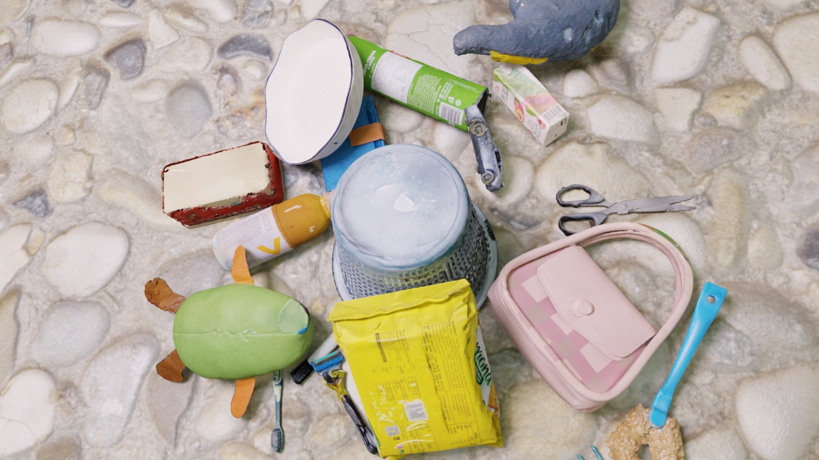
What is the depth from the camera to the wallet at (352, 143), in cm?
86.5
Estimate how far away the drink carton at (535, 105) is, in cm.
82.3
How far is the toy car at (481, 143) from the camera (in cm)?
78.5
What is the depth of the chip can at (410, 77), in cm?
85.7
